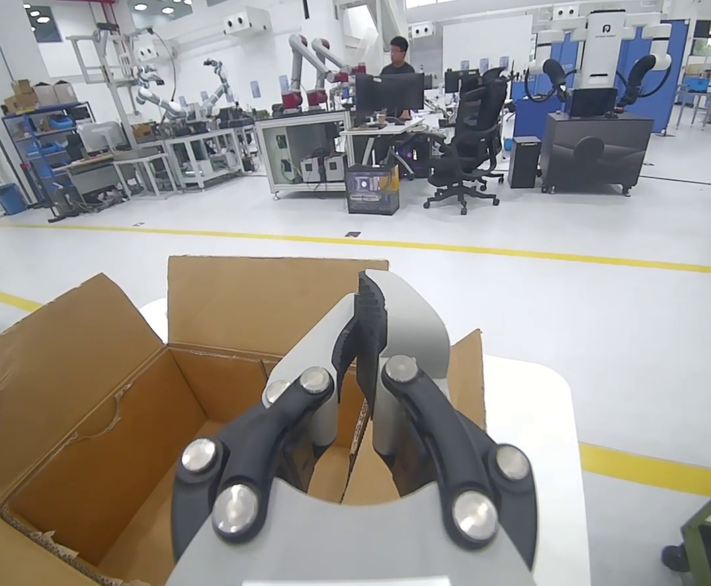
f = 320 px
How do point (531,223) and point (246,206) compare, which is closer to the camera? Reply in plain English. It looks like point (531,223) is nearer.
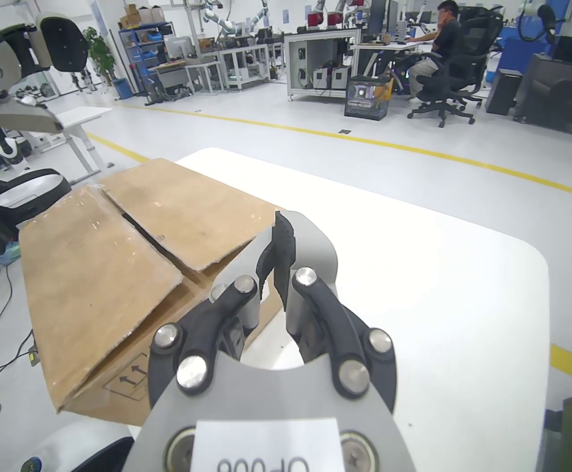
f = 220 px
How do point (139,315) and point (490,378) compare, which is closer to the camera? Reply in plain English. It looks like point (139,315) is nearer.
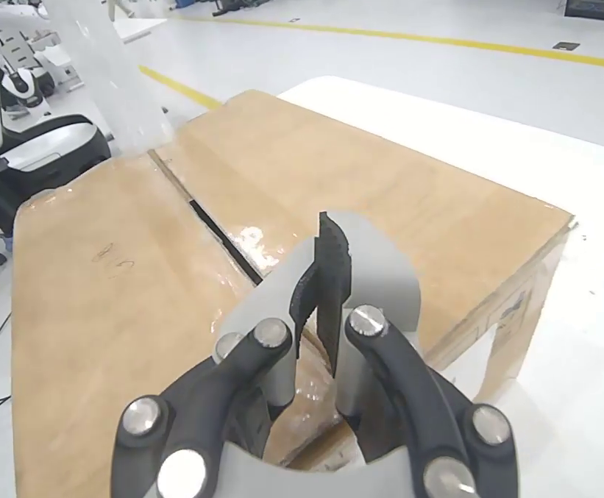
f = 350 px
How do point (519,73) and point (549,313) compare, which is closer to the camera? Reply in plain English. It looks like point (549,313) is nearer.
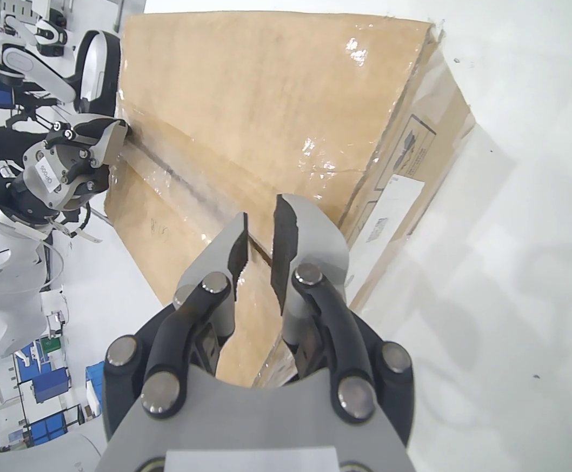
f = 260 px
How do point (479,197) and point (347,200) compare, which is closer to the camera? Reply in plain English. It looks like point (347,200) is nearer.
